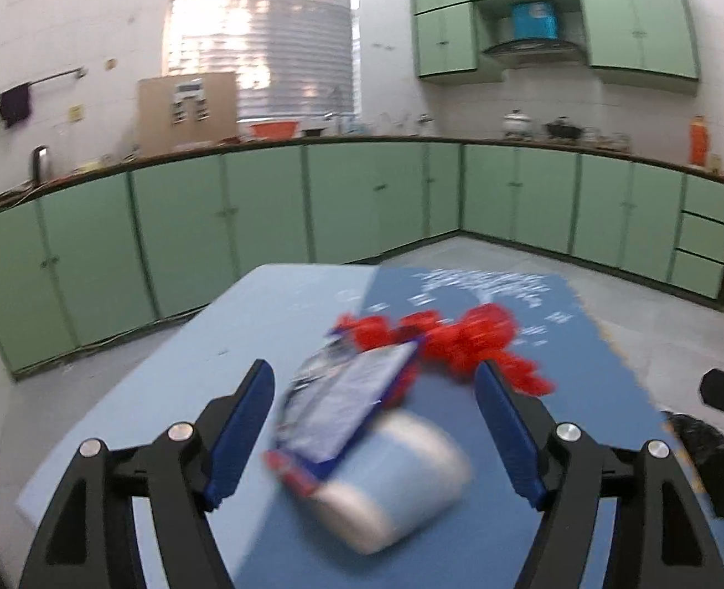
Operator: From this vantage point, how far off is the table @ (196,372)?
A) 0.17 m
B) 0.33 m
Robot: B
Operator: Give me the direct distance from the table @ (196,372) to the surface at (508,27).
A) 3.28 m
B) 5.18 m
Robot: A
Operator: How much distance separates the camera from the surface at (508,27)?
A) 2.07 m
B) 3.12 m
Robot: A
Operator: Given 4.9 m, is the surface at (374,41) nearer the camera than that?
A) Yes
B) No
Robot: A
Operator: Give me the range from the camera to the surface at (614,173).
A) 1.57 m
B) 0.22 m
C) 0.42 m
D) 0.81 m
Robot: A
